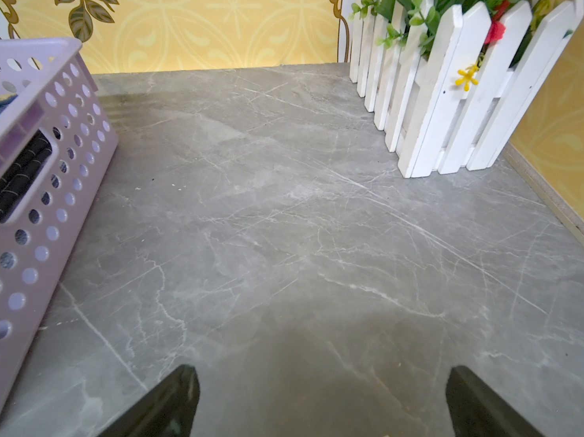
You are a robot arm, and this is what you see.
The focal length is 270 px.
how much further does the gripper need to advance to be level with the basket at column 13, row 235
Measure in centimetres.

6.1

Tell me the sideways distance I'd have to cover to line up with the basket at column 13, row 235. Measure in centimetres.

left by 16.2

